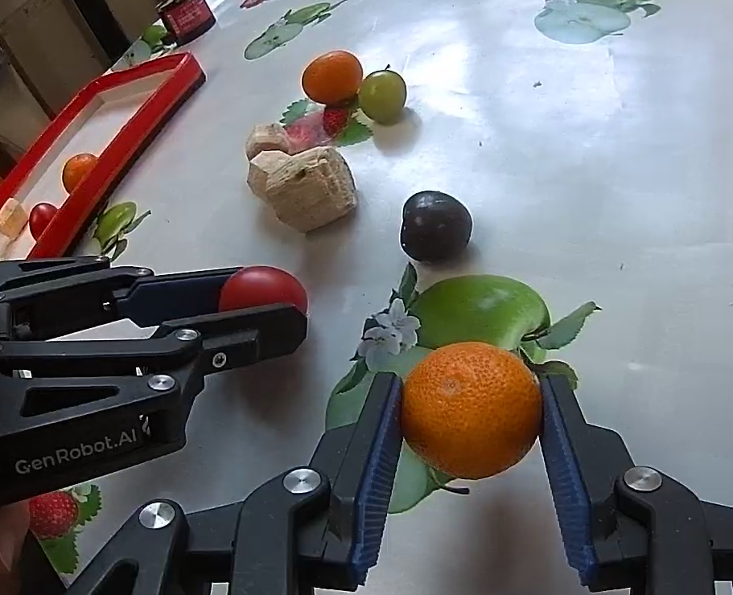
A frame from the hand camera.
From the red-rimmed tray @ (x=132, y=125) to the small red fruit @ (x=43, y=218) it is 99 mm.
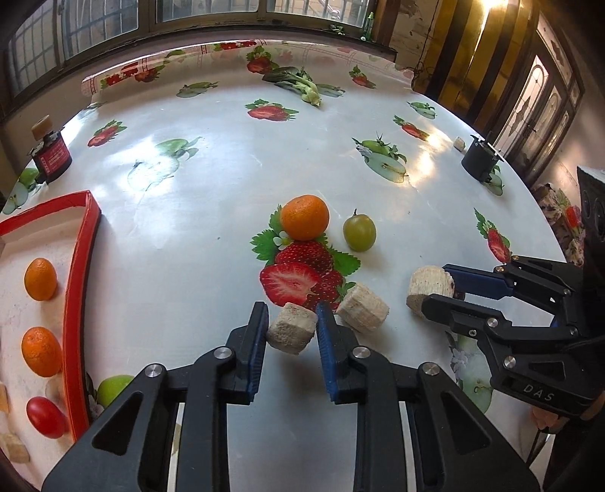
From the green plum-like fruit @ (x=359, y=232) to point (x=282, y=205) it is 68 mm.
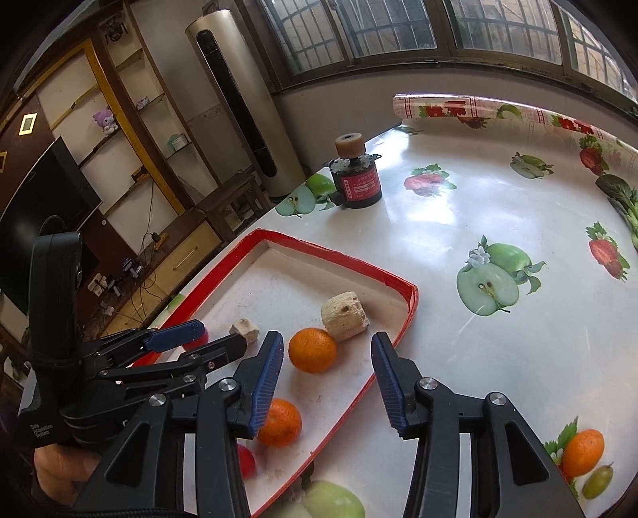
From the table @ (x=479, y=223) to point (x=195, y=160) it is 1979 mm.
